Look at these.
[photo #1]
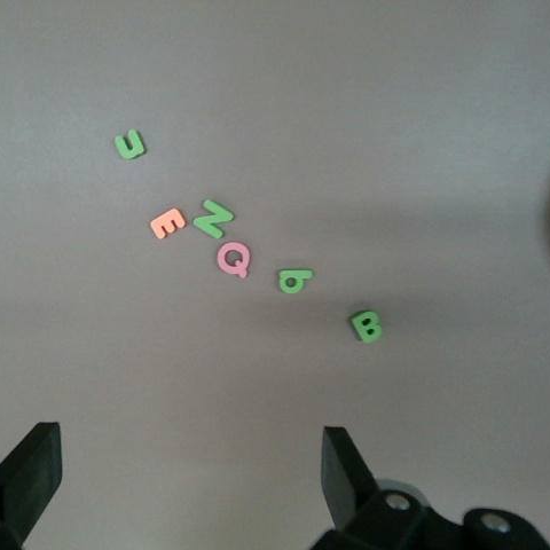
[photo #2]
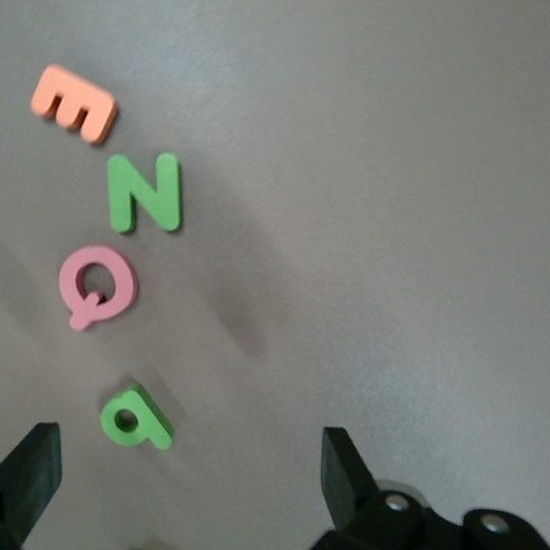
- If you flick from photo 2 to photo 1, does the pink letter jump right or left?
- right
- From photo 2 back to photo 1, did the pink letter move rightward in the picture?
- yes
